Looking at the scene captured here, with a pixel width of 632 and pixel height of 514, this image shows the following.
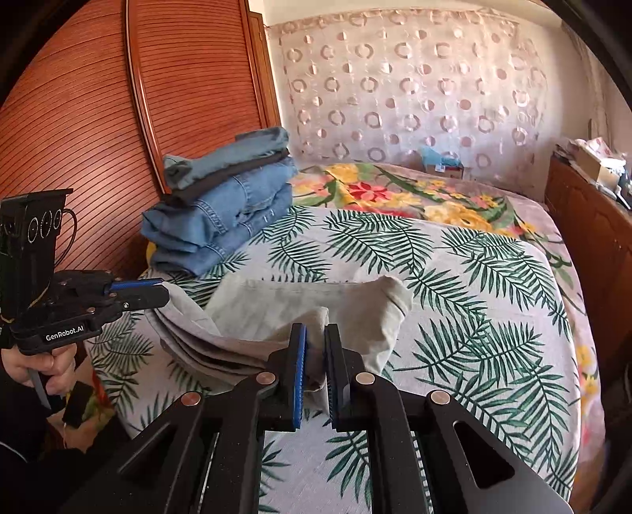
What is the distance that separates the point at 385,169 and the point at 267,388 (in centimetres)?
148.7

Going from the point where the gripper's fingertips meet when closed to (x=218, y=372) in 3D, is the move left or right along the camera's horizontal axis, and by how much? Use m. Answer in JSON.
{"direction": "left", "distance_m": 0.076}

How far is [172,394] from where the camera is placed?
21.5 cm

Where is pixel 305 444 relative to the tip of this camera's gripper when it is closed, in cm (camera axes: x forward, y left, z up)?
(3.8, 0.8, -10.6)

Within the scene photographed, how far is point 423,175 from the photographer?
1278 millimetres

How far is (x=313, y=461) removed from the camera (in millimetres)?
154

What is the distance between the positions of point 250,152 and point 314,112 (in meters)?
2.06

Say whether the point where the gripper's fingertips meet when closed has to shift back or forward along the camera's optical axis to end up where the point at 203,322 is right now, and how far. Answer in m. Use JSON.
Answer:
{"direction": "forward", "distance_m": 0.058}

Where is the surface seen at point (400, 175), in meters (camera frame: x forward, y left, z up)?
(1.282, -0.496, 0.544)

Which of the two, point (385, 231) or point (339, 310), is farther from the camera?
point (385, 231)

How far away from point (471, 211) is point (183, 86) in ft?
4.50

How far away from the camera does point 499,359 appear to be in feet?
0.62

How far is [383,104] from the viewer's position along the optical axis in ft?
5.48

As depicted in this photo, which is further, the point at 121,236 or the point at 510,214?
the point at 510,214

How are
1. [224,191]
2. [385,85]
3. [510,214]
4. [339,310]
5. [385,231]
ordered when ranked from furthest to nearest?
[385,85], [510,214], [385,231], [224,191], [339,310]

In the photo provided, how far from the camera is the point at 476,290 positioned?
0.880 ft

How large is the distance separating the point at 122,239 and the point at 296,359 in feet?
3.14

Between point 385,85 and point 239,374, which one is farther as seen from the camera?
point 385,85

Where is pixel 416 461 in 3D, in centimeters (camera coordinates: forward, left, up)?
(4.2, -2.4, -4.5)

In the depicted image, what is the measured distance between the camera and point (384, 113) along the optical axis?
5.633 ft

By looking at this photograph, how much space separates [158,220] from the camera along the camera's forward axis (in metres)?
0.35

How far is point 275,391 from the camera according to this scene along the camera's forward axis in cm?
7.7

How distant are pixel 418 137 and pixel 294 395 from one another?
2.19 m

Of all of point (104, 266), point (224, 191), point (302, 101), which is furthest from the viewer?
point (302, 101)

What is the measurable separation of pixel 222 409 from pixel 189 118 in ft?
3.69

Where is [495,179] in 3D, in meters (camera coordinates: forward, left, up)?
(1.536, -1.512, 0.760)

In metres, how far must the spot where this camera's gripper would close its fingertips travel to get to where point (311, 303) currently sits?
0.14
